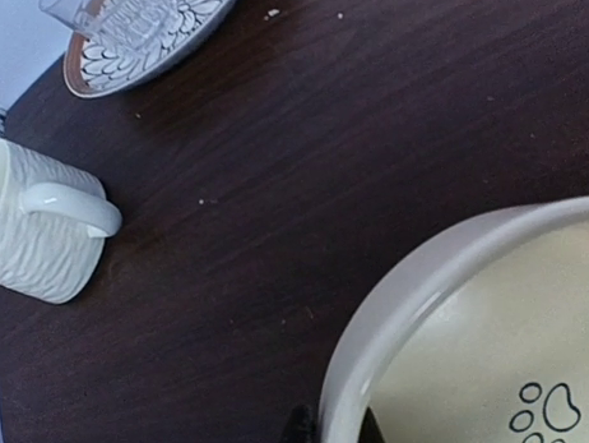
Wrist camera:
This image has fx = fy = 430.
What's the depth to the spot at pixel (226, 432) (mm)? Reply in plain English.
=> Approximately 202 mm.
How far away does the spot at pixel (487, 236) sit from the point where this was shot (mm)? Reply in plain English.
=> 79 mm, roughly.
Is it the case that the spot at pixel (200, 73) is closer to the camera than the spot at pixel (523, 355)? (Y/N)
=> N
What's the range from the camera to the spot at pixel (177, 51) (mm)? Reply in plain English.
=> That's 252 mm.
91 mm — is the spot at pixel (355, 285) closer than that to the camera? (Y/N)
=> N
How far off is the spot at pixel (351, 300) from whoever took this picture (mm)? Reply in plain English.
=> Somewhere near 194 mm.
